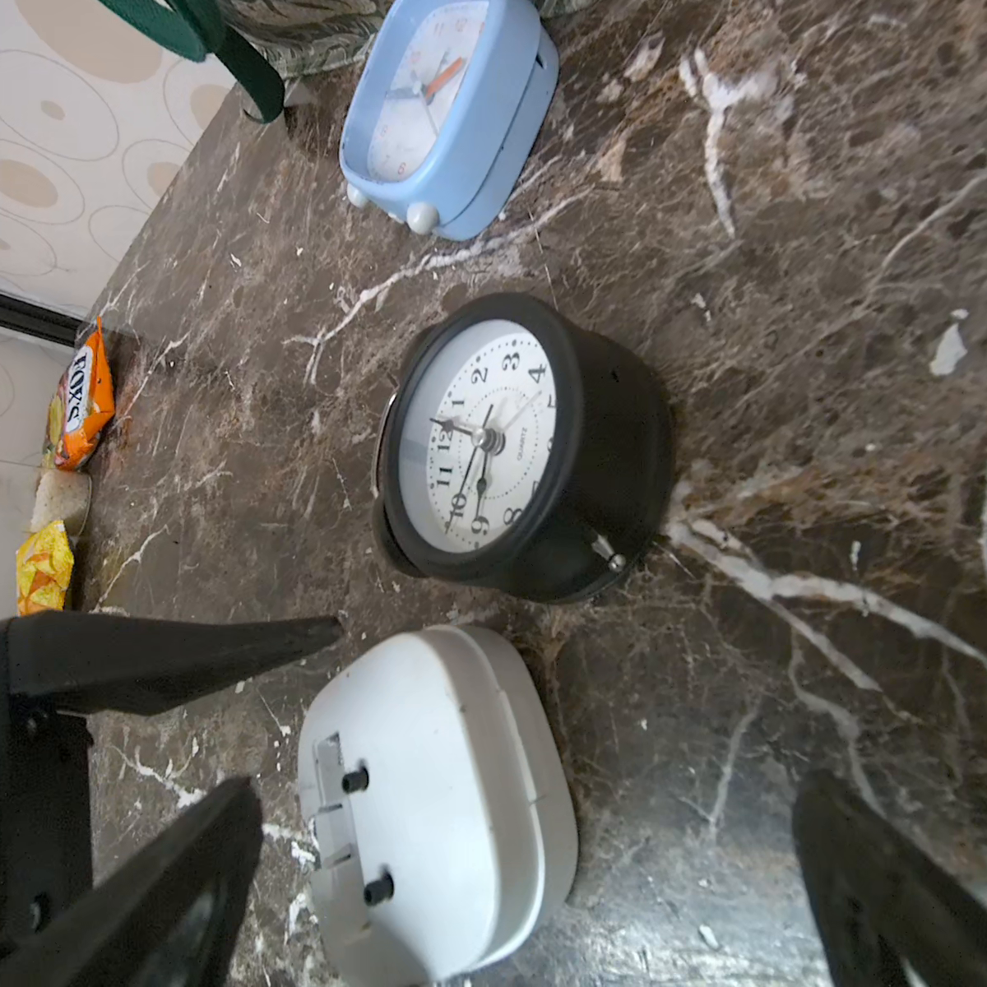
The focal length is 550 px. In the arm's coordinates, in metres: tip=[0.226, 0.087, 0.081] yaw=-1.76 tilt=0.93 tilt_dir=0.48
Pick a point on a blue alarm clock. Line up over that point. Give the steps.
Blue alarm clock: at (447, 113)
Going straight down, the gripper lands at: (702, 739)
Gap right in the picture ≈ -0.076 m
Gap up in the picture ≈ 0.210 m
Picture right, in the arm's axes = (cos(yaw), sin(yaw)) = (cos(-1.76), sin(-1.76)) = (-0.188, -0.982)
Picture up, in the arm's axes = (-sin(yaw), cos(yaw)) = (0.982, -0.188)
Move = gap right × picture right + gap up × picture up = -0.076 × (-0.188, -0.982) + 0.210 × (0.982, -0.188) = (0.221, 0.035) m
New position = tip + move = (0.226, 0.087) + (0.221, 0.035) = (0.447, 0.122) m
Length of the move = √(0.221² + 0.035²) = 0.224 m
Lined up already (within 0.02 m)? 0.224 ≥ 0.02, so no
